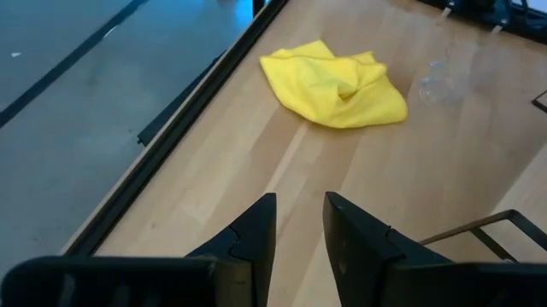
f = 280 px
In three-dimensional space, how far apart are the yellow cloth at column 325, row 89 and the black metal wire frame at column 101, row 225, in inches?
about 13.8 inches
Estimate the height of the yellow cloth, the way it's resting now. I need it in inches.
about 2.3 inches
